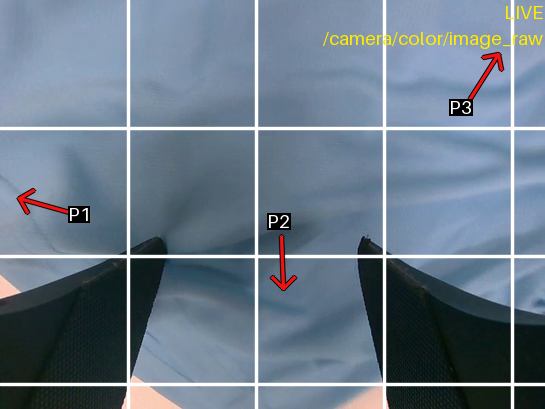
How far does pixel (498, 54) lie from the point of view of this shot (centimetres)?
From the lens, pixel (498, 54) is about 15.9 centimetres away.
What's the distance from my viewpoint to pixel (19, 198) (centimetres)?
Pixel (19, 198) appears at a camera distance of 13.8 centimetres.
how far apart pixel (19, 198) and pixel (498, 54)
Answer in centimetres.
Measured point to point, pixel (19, 198) and pixel (498, 54) are 22.6 centimetres apart.
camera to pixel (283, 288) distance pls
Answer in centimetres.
The camera sees pixel (283, 288) at a depth of 17.1 centimetres.
